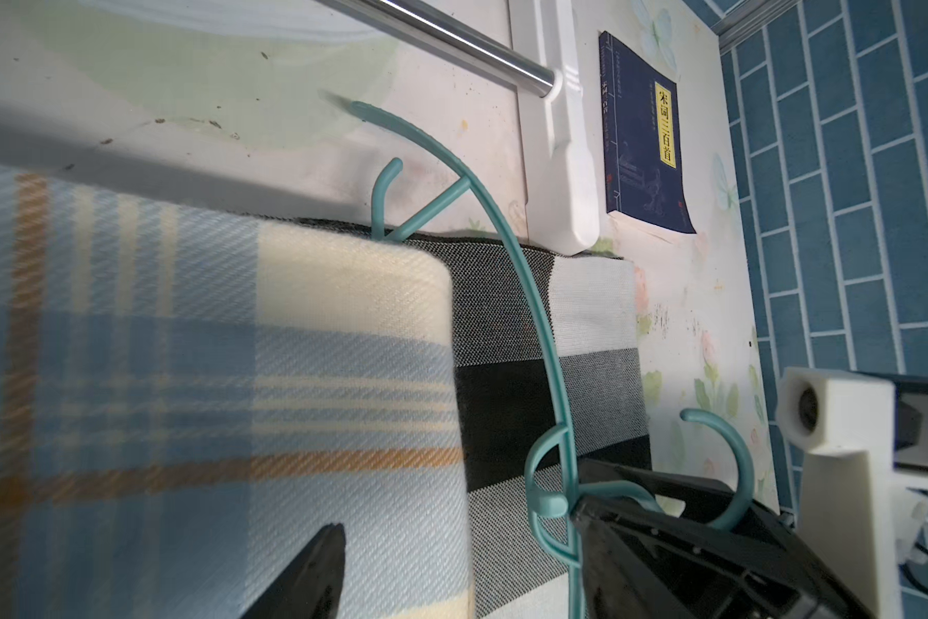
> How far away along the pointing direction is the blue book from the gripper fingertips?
381 millimetres
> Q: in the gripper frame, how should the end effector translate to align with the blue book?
Right by 196 millimetres and up by 123 millimetres
